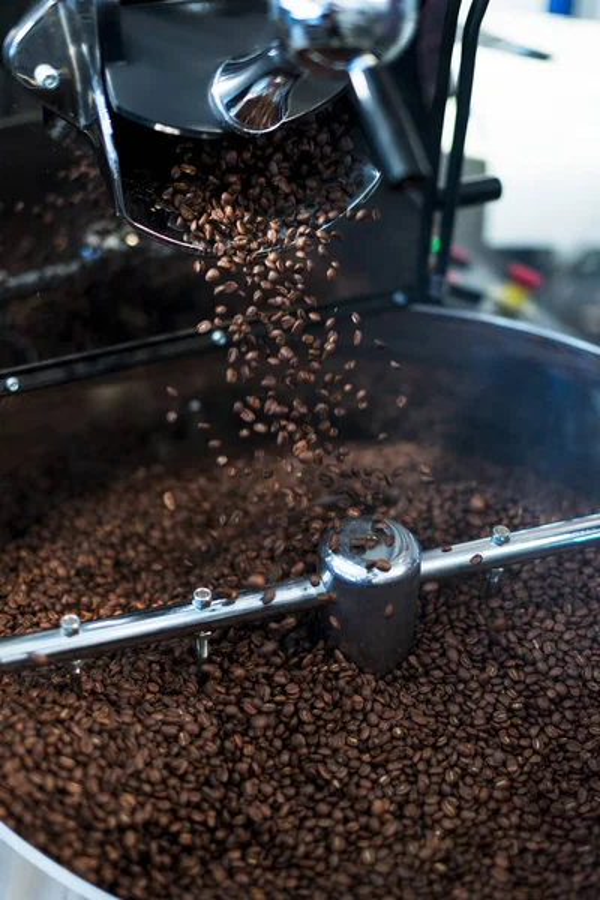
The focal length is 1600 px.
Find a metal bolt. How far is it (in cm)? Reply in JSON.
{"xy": [72, 632], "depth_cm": 92.2}
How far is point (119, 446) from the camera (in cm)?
123.5
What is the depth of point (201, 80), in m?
0.908
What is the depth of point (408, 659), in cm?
105.0
